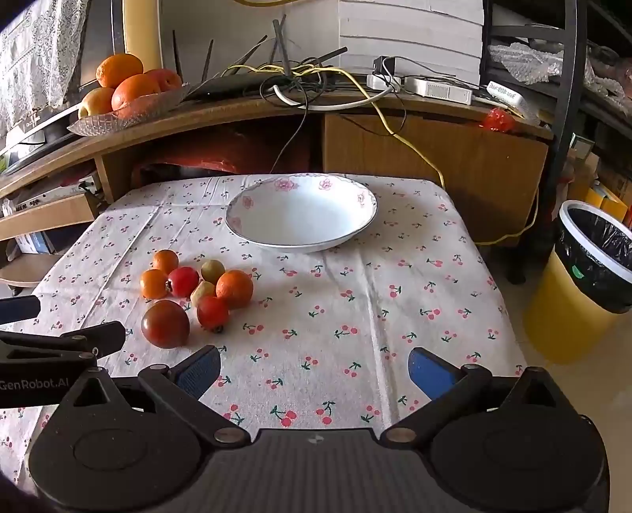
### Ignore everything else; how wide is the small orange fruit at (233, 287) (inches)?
1.3 in

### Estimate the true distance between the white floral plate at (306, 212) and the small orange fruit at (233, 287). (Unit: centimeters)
16.6 cm

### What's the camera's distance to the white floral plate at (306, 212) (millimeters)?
374 mm

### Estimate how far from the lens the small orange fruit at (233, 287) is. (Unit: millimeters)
250 mm

